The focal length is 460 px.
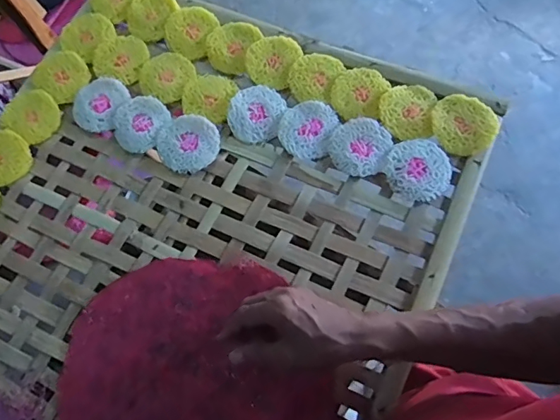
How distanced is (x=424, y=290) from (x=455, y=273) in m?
0.98

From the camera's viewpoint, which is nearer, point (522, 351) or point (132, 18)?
point (522, 351)

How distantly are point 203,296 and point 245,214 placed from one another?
110 mm

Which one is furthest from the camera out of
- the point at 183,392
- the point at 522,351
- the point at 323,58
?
the point at 323,58

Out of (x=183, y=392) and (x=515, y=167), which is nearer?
(x=183, y=392)

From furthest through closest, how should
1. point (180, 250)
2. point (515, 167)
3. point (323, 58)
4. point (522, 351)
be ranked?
point (515, 167) → point (323, 58) → point (180, 250) → point (522, 351)

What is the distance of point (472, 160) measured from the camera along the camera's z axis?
569 mm

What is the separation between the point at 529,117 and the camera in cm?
155.7

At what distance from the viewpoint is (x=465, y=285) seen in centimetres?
141.0

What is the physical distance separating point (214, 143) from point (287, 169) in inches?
3.91

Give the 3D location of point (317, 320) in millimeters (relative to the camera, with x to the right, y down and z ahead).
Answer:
(35, 103, 439)

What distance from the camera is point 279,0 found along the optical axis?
1.80 metres

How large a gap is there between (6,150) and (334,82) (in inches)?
17.44

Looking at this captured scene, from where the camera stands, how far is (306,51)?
62.7 cm

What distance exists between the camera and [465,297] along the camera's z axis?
1405mm

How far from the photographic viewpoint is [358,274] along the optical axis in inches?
21.27

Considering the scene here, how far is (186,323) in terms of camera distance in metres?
0.52

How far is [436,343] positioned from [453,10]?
1624mm

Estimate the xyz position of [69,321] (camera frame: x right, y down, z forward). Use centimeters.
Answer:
(-24.4, 12.9, 53.1)

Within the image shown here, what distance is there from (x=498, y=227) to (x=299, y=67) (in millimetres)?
1086

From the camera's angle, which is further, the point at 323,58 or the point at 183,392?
the point at 323,58

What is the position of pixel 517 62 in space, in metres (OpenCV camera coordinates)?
(0.832, -0.517, 1.629)

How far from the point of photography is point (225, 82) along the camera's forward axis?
62.2 cm
